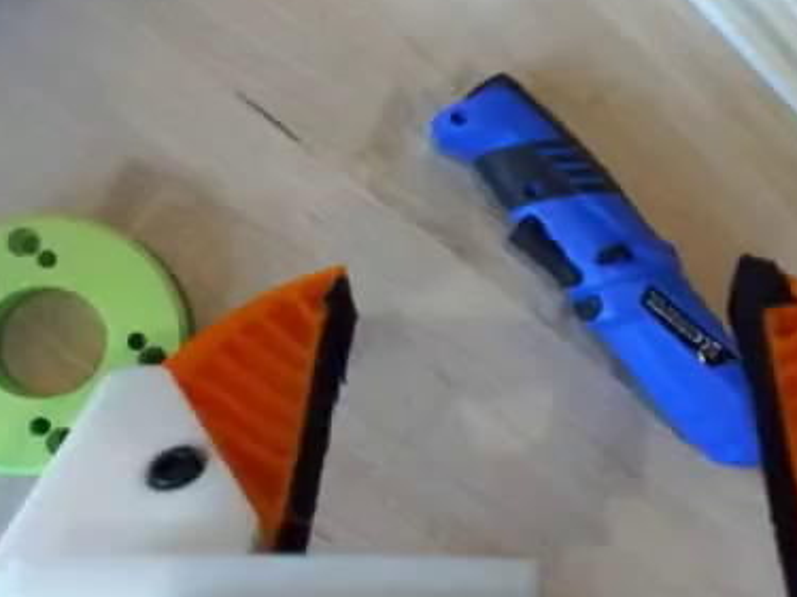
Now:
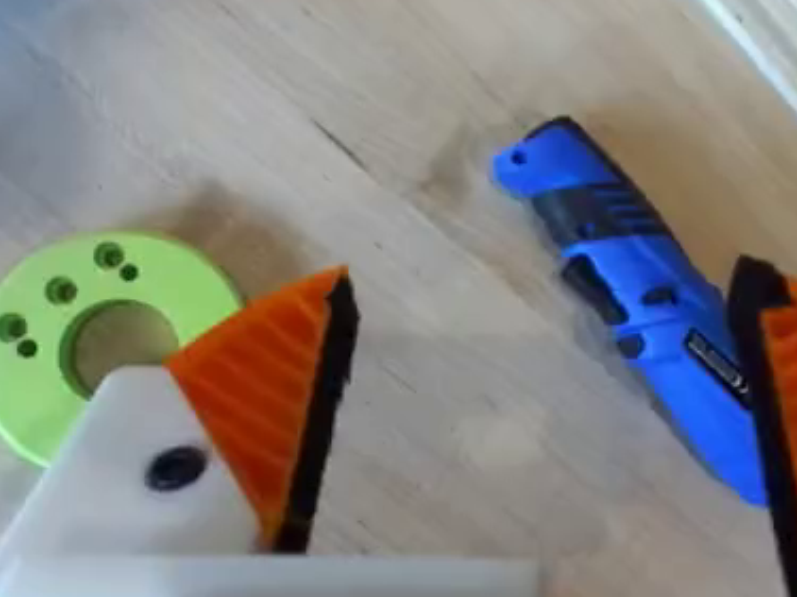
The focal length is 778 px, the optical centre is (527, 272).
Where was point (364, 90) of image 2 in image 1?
[291, 58]
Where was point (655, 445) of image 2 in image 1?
[616, 409]
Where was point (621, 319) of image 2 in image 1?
[576, 281]
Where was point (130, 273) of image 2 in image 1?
[49, 259]
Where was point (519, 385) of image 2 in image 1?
[470, 355]
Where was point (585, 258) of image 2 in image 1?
[534, 219]
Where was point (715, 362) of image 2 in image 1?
[675, 319]
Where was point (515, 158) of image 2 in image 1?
[454, 119]
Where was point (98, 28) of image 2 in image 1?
[2, 5]
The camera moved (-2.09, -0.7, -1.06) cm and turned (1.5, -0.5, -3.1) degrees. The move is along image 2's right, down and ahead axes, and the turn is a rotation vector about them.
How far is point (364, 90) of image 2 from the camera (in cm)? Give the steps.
Match in image 1: (291, 58)
Lens distortion: small
With the camera's turn undone = (291, 58) rotated by (-1.5, 0.5, 3.1) degrees = (311, 68)
Shift in x = 311 - 364 = -53 px
Pixels from centre = 311 - 527 = -216 px
Depth = (focal length · move right - pixels from centre · move ahead) / shift = (778 · (-2.09) - (-216) · (-1.06)) / (-53) = (-1626.02 - 228.96) / (-53) = -1854.98 / (-53) = 35.0 cm
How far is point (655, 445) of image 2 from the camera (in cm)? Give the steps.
Match in image 1: (616, 409)
Lens distortion: small
With the camera's turn undone = (616, 409) rotated by (-1.5, 0.5, 3.1) degrees = (615, 435)
Shift in x = 615 - 655 = -40 px
Pixels from centre = 615 - 527 = 88 px
Depth = (focal length · move right - pixels from centre · move ahead) / shift = (778 · (-2.09) - 88 · (-1.06)) / (-40) = (-1626.02 - (-93.28)) / (-40) = -1532.74 / (-40) = 38.3 cm
